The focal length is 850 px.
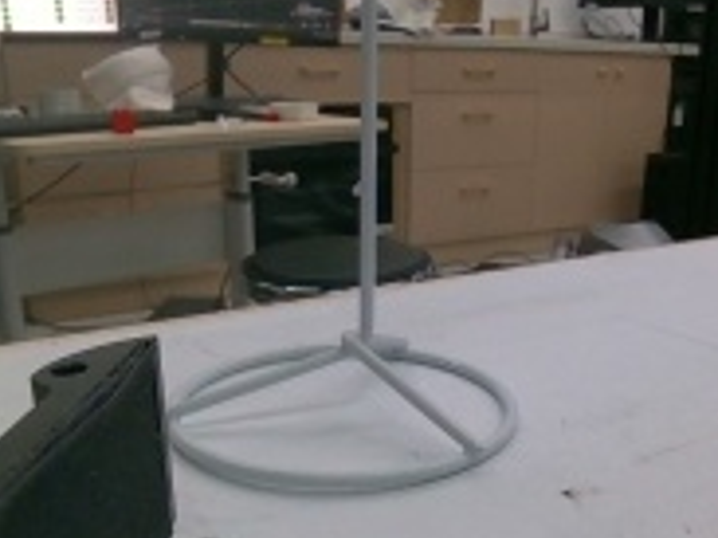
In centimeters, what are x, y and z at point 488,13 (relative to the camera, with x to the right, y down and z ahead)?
(53.6, -103.1, 354.1)

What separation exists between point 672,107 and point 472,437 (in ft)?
11.729

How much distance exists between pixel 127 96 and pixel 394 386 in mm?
1626

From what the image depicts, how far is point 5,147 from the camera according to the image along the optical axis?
1.398 meters

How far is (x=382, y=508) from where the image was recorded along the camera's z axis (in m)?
0.266

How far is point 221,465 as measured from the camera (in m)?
0.291

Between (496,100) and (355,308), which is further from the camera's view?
(496,100)

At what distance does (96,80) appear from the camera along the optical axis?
1.866m

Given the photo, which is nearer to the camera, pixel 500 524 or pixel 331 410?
pixel 500 524

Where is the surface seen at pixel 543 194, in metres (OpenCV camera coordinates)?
(0.743, -0.294, 3.405)

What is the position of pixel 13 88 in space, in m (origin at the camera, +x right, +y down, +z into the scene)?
(-0.723, -0.375, 1.890)

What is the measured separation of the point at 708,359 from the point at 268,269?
1.025 meters

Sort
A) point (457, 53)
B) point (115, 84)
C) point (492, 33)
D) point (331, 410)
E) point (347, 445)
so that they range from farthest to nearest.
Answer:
point (492, 33) > point (457, 53) > point (115, 84) > point (331, 410) > point (347, 445)

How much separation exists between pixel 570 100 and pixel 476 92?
1.473ft

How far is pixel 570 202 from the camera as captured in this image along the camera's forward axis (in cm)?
347.5

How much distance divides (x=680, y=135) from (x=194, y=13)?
2.362 metres

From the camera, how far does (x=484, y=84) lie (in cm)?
315.4

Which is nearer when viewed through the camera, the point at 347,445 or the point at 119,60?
the point at 347,445

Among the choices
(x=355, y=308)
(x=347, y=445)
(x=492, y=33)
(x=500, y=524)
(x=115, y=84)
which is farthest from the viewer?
(x=492, y=33)

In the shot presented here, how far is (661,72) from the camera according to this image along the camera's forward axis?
3523 millimetres

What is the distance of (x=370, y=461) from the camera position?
0.979ft

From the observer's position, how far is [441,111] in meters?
3.094

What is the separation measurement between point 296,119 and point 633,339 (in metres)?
1.441
